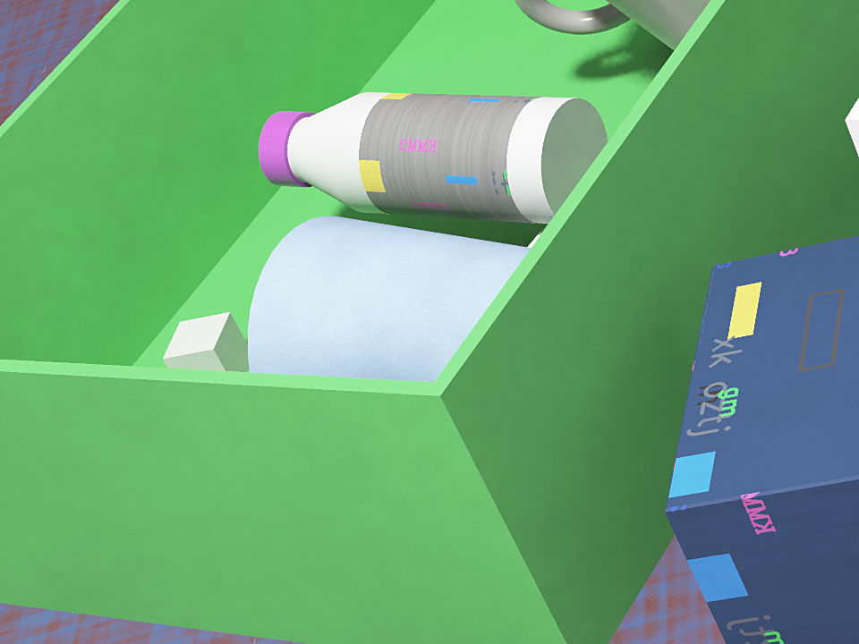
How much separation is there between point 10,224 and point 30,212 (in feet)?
0.039

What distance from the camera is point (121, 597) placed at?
96.1cm

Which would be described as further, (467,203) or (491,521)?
(467,203)

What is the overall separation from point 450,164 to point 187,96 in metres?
0.167

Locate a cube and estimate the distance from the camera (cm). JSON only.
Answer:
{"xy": [208, 345], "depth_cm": 104.5}

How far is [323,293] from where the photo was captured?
92.7 centimetres

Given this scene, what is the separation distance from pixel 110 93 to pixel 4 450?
209mm

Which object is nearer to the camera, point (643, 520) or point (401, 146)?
point (643, 520)

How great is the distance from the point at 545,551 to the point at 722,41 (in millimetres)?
190

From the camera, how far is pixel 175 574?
3.053 ft

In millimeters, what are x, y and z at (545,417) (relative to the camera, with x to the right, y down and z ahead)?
(36, 29, 826)

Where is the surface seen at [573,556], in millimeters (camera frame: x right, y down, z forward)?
(45, 73, 840)

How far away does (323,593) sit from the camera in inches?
35.05

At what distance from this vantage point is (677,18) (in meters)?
1.038

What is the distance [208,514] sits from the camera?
893 mm

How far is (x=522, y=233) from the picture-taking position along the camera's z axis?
1.064 metres

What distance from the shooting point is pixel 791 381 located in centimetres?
80.2

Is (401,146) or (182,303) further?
(182,303)
